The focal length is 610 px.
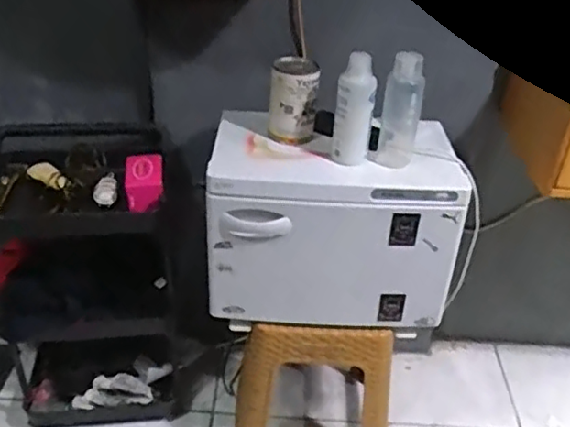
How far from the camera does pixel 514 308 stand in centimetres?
174.7

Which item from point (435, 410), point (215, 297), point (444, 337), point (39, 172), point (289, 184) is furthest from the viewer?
point (444, 337)

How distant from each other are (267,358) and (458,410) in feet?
2.28

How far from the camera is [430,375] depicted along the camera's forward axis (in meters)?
1.72

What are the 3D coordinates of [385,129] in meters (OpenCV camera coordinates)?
(0.182, -0.152, 1.107)

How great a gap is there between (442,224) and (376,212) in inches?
4.79

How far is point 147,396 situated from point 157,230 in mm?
425

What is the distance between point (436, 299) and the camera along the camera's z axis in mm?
1157

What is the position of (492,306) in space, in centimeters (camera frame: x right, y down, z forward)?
(58.6, 26.2, 172.5)

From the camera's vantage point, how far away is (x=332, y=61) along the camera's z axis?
1.25 m

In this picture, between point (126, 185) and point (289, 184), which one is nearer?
point (289, 184)

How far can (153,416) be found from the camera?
1.51 metres

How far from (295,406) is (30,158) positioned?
3.018 ft

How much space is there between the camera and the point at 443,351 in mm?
1807

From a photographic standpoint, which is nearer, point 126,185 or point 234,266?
point 234,266

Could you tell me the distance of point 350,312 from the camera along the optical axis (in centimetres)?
117.9

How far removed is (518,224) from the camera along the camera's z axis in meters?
1.55

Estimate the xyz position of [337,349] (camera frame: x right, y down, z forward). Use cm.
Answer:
(10.5, 27.2, 122.0)

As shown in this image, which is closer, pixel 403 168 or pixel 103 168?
pixel 403 168

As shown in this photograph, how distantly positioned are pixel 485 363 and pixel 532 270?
31.2cm

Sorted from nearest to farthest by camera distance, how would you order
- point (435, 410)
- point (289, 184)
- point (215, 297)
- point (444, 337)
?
point (289, 184) < point (215, 297) < point (435, 410) < point (444, 337)

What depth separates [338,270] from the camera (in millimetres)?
1127

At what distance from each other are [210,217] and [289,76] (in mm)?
293
